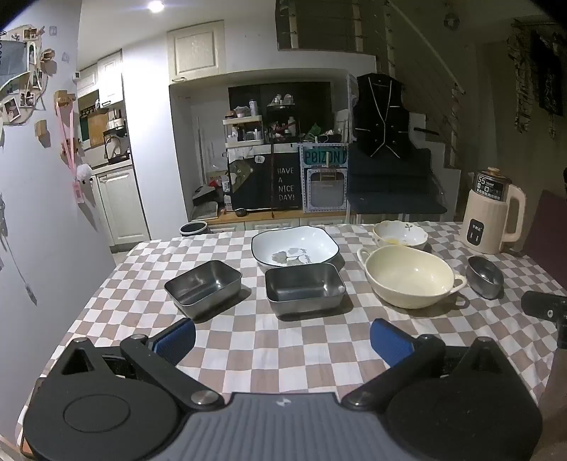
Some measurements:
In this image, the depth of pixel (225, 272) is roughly 20.8 in.
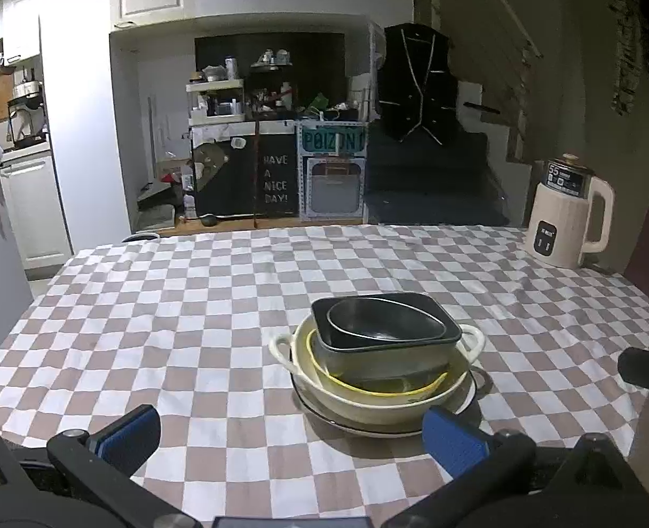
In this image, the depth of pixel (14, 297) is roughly 40.6 in.
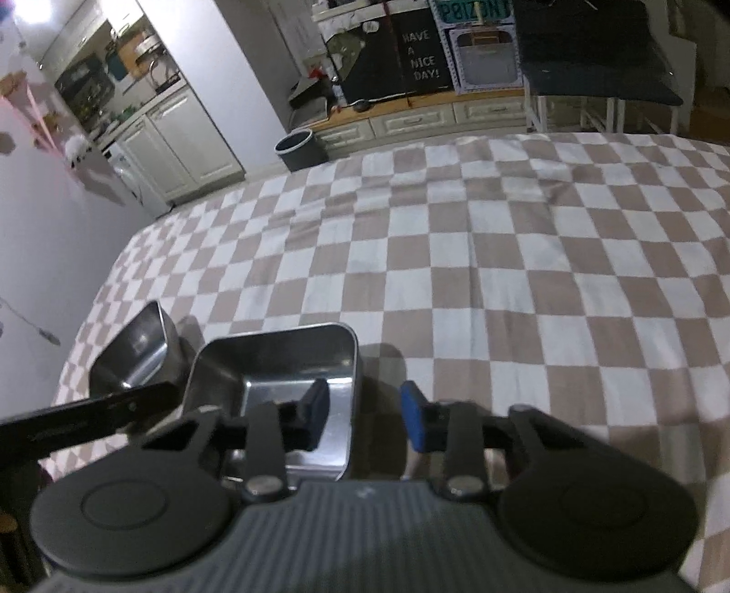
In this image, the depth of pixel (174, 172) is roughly 84.3 in.
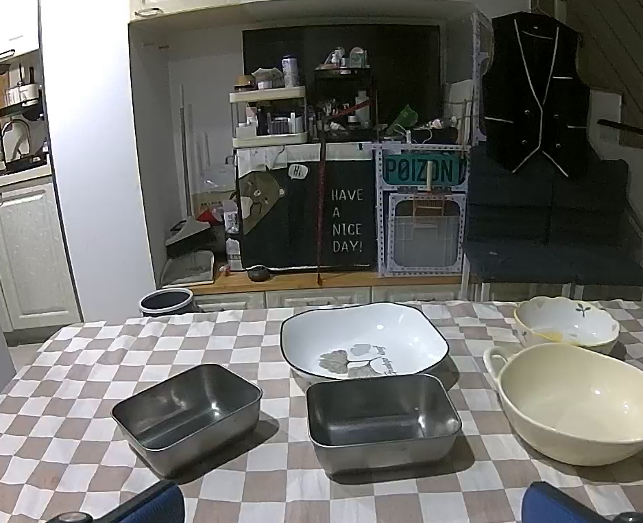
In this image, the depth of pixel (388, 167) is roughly 84.5 in.
